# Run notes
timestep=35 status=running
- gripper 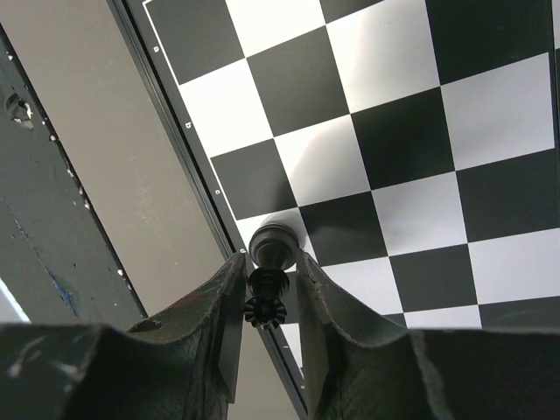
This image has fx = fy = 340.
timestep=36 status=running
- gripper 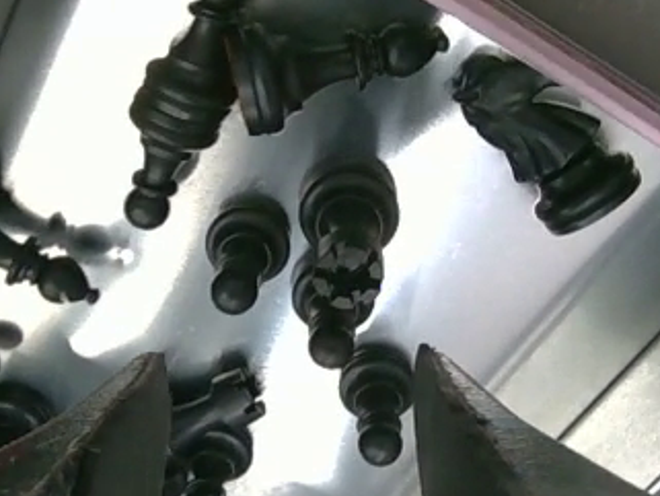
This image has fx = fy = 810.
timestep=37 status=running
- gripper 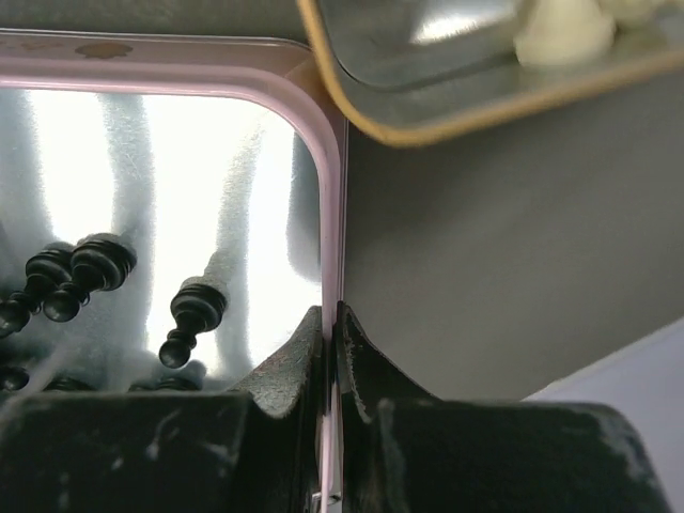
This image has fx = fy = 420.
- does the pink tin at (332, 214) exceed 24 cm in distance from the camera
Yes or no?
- No.
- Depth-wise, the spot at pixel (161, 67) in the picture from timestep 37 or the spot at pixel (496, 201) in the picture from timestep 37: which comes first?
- The spot at pixel (161, 67) in the picture from timestep 37.
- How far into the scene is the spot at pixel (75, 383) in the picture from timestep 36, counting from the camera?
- 23.0 cm.
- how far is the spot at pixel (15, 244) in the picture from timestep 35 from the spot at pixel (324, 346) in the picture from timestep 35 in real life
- 27.8 cm.
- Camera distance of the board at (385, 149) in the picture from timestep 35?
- 14.6 cm.
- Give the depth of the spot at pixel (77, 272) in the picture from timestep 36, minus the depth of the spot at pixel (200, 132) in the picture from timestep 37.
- 6.9 cm.
